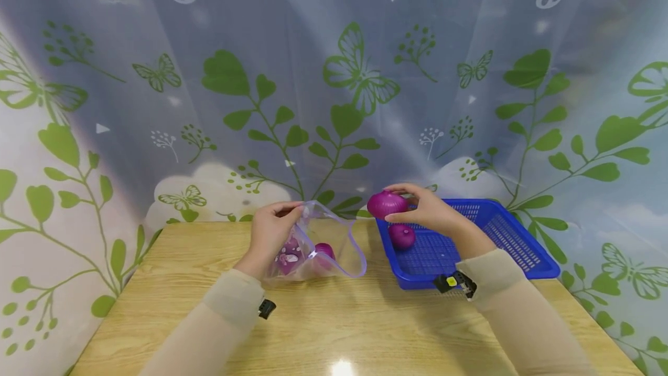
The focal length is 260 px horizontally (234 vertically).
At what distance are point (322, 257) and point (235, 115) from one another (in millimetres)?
350

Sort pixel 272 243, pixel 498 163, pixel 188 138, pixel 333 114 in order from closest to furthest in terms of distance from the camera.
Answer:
pixel 272 243 → pixel 333 114 → pixel 188 138 → pixel 498 163

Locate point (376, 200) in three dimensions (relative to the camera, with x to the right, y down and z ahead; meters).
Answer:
(0.082, 0.027, 0.507)

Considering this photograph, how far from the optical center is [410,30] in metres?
0.457

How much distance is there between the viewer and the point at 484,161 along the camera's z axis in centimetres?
68.7

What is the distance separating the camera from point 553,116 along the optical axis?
1.814 ft

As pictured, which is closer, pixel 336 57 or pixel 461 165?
pixel 336 57

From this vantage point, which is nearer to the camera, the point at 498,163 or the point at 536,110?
the point at 536,110

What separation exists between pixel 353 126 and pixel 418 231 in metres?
0.383

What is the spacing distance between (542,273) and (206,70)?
0.789 meters

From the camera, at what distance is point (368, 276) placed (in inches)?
24.24

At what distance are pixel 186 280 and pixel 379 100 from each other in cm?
59.7

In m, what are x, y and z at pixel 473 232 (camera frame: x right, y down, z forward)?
(0.220, 0.078, 0.415)

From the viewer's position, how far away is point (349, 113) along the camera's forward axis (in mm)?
508

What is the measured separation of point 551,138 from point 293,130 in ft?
1.790

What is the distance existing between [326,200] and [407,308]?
0.341 meters

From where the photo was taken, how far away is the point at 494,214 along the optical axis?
27.70 inches

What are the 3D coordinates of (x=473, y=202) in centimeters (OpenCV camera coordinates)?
(39.2, 4.7, 73.9)

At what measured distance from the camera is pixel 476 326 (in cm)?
52.4

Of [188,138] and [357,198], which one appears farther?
[357,198]

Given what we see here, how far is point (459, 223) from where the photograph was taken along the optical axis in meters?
0.423

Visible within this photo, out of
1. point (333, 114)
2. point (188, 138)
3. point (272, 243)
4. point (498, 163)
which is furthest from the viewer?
point (498, 163)

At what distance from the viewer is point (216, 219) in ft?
2.476
